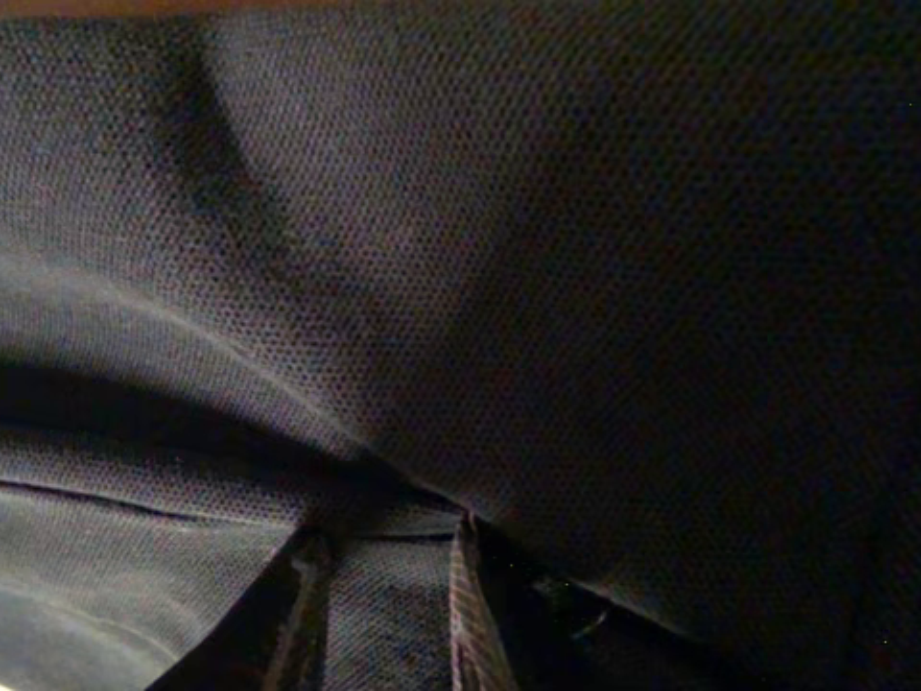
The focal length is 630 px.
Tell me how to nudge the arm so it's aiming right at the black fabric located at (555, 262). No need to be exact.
right by 18 mm and up by 51 mm
